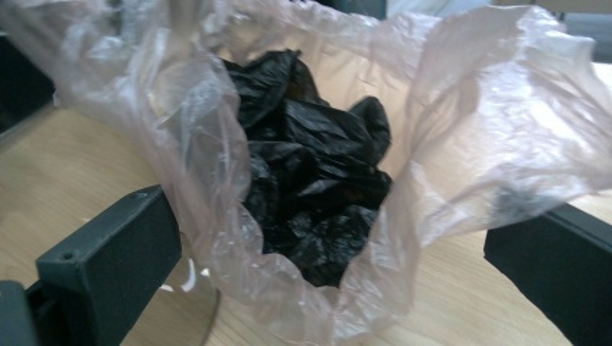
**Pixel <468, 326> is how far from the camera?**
0.173 m

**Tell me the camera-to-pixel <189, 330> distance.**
0.193 m

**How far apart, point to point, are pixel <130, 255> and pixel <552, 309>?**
0.094 m

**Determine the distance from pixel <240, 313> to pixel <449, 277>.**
0.133 m

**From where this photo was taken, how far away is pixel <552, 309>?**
0.070 m

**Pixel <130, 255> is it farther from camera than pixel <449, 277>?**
no

